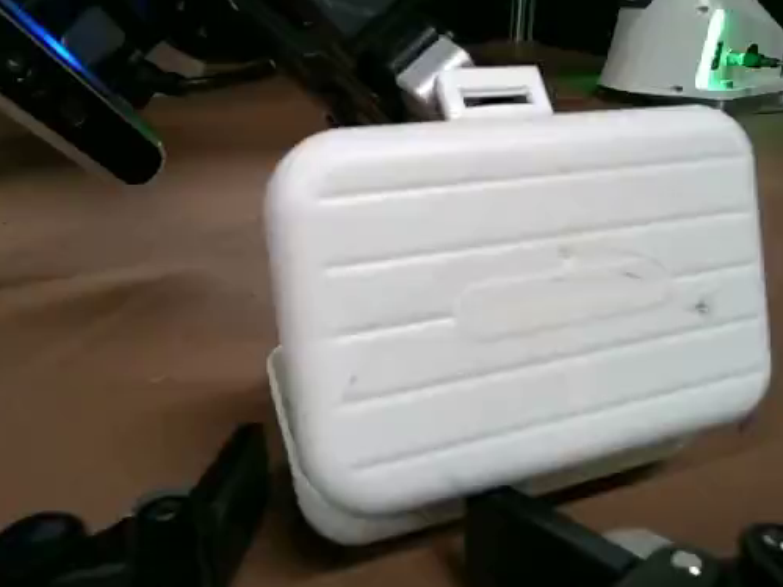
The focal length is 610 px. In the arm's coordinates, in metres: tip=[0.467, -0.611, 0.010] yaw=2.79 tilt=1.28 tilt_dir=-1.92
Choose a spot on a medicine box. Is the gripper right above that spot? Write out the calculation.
Medicine box: pixel (517, 309)
Spot straight below the gripper: (379, 481)
Offset right in the picture ≈ 0.030 m
Offset up in the picture ≈ -0.025 m (measured parallel to the ground, though from here the point appears above the landing spot)
Picture right, in the arm's axes = (cos(yaw), sin(yaw)) = (cos(2.79), sin(2.79)) = (-0.939, 0.344)
Picture up, in the arm's axes = (-sin(yaw), cos(yaw)) = (-0.344, -0.939)
Move = offset right × picture right + offset up × picture up = 0.030 × (-0.939, 0.344) + (-0.025) × (-0.344, -0.939) = (-0.020, 0.034) m
New position = tip + move = (0.467, -0.611) + (-0.020, 0.034) = (0.447, -0.577) m
Distance to move = √((-0.020)² + 0.034²) = 0.039 m
Lined up (within 0.02 m)? 0.039 ≥ 0.02, so no
